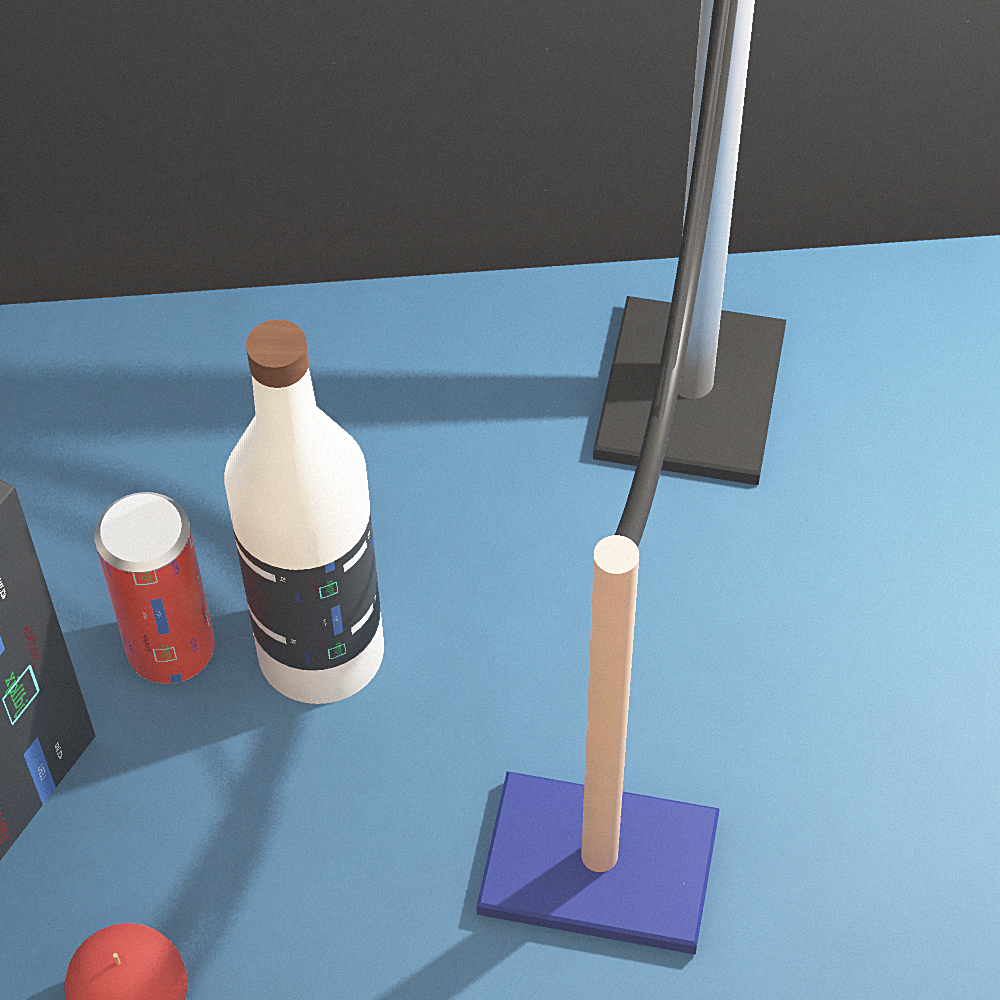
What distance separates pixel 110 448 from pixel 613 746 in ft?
1.511

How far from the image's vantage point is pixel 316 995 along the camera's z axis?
1304 mm

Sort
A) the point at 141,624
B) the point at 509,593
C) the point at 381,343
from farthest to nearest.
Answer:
the point at 381,343, the point at 509,593, the point at 141,624

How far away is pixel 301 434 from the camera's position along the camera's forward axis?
1.218 m

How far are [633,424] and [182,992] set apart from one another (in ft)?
1.516

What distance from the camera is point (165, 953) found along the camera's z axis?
126.5 centimetres

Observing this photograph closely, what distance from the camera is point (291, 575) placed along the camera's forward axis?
4.219ft

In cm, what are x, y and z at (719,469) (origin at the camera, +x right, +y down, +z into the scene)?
(13.7, -1.9, 148.0)

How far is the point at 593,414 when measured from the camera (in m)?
1.520

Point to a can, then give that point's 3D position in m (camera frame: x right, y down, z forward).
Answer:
(155, 586), at (-0.192, 0.048, 1.319)

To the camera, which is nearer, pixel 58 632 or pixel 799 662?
pixel 58 632

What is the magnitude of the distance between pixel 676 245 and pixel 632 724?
41.4 cm

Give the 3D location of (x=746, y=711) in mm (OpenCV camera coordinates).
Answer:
(145, 125, 1400)

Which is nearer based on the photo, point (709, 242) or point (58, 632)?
point (58, 632)

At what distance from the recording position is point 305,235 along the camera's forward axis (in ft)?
5.327

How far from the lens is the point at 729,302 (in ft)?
5.150

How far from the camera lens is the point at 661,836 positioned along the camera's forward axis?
1339 millimetres

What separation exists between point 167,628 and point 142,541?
6.9 cm
